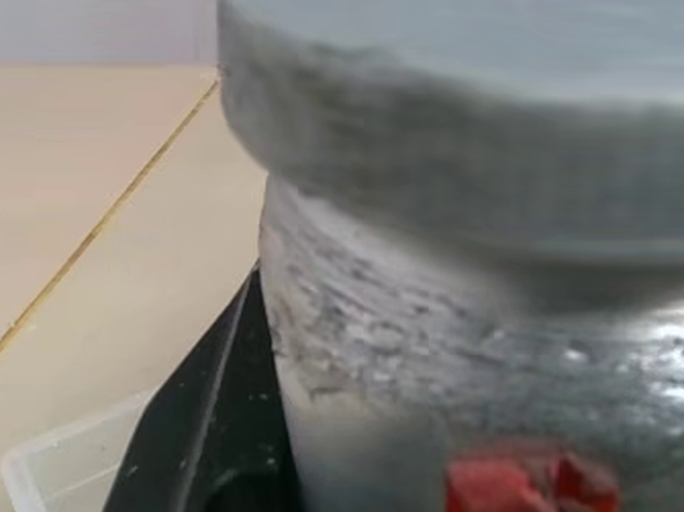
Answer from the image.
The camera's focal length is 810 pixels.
Q1. Depth to the surface at (84, 247), please. Tell me briefly.
A1. The surface at (84, 247) sits about 47.5 cm away.

Q2. I'd like the distance from the camera to the surface at (199, 402). Tell me briefly.
A2. 6.8 cm from the camera.

Q3. How far away does the small silvery-grey cylindrical jar at (574, 419) sit from the point where this was shot? Tell me briefly.
A3. 5.4 cm from the camera.

Q4. distance camera the surface at (409, 270)
Tell me briefly.
A4. That's 5.6 cm.

Q5. what depth is the surface at (70, 304) at
Tell me briefly.
A5. 42.9 cm from the camera.

Q6. Where along the depth axis is the surface at (350, 427), counting from the camera? Tell me briefly.
A6. Roughly 5.9 cm from the viewpoint.

Q7. Distance of the surface at (227, 466) from the lens? Tell me briefly.
A7. About 6.3 cm from the camera.

